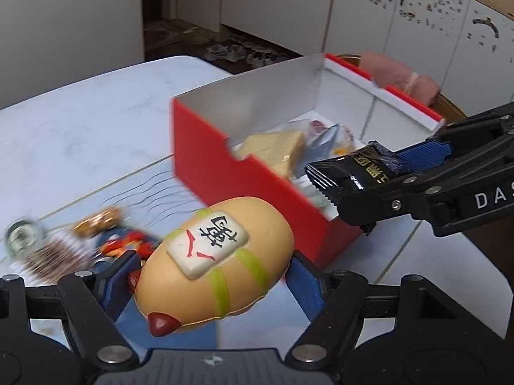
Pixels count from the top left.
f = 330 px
**Is the 3 cm finger gap wide enough to fit the tan bun-shaped toy at 216,263?**
No

**compared to the tan bun-shaped toy at 216,263, is the red box at 216,157 closer to or farther from the camera?**
Farther

**Picture-wise, is the tan bun-shaped toy at 216,263 up or down from the red box at 216,157?**
Down

